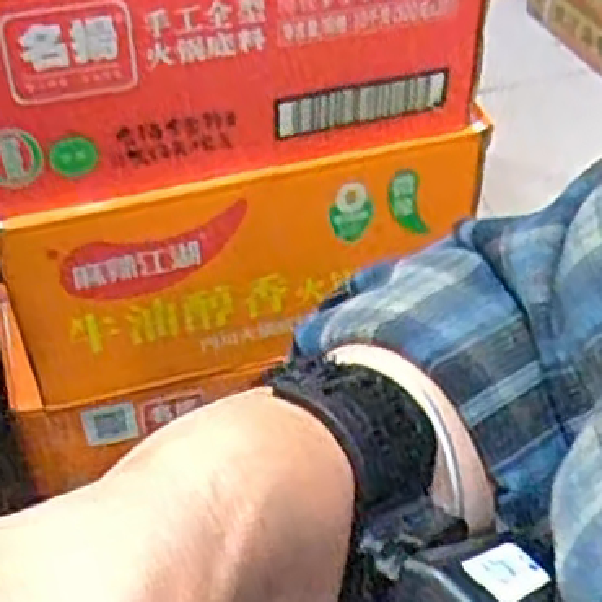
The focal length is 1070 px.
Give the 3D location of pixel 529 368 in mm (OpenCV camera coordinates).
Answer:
(64, 19, 302)

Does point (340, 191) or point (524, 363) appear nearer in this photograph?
point (524, 363)

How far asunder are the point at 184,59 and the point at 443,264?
53.5 centimetres

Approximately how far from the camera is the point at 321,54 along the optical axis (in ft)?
2.816

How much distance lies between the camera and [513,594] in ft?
0.764

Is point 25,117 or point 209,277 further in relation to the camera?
point 209,277

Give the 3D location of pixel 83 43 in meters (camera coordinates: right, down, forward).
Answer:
(-0.161, -0.191, 0.799)

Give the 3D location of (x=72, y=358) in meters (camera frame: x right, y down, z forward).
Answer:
(-0.212, 0.054, 0.986)

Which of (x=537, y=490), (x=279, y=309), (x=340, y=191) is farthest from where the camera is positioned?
(x=279, y=309)

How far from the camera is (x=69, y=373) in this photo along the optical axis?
99.4cm

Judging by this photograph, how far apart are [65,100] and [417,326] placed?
23.40 inches

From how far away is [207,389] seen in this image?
1.078 meters

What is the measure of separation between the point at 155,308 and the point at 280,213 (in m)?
0.145

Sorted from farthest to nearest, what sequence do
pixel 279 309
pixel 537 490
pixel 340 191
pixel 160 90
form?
pixel 279 309
pixel 340 191
pixel 160 90
pixel 537 490

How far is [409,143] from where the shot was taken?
3.058 feet

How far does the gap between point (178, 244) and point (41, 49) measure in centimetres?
21.0

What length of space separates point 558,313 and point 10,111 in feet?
2.025

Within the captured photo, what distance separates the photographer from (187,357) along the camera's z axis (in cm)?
103.4

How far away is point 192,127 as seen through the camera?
34.25 inches

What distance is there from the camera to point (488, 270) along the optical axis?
0.326 meters

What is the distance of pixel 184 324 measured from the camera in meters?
1.007

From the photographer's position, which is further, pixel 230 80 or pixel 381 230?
pixel 381 230

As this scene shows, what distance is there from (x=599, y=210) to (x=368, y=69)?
0.603 metres
